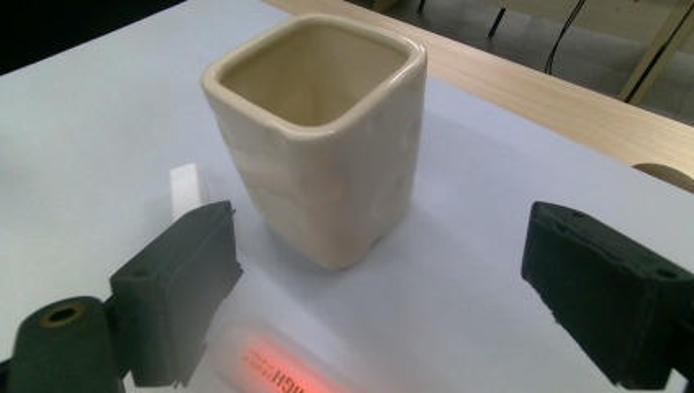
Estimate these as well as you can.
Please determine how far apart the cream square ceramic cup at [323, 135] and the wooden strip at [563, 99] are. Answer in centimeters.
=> 30 centimeters
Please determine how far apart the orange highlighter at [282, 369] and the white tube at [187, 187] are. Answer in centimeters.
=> 13 centimeters
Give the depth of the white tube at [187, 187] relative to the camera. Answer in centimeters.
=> 23 centimeters
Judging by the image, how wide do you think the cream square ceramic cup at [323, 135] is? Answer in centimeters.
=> 10 centimeters
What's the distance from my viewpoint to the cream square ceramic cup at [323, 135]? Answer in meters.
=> 0.13 meters
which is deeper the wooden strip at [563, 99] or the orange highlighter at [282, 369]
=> the wooden strip
